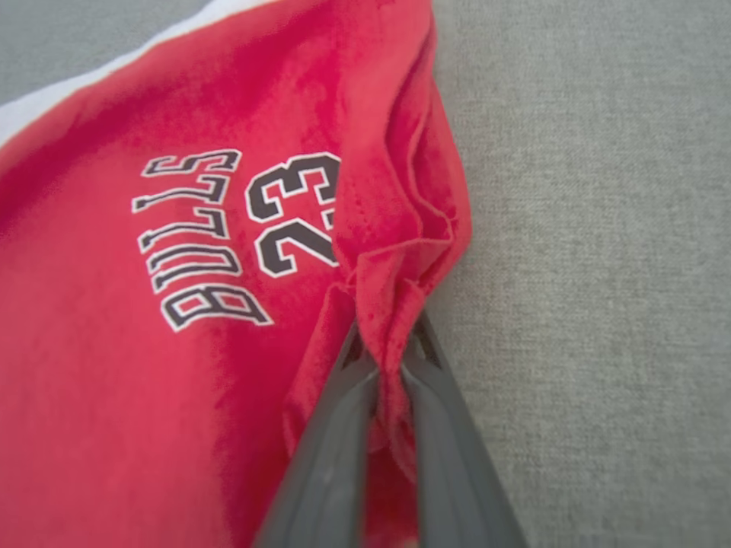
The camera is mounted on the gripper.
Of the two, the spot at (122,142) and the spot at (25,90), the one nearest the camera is the spot at (122,142).
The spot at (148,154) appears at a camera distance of 141 mm.
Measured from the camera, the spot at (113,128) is 144 mm away.
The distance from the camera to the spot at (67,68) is 169 mm.
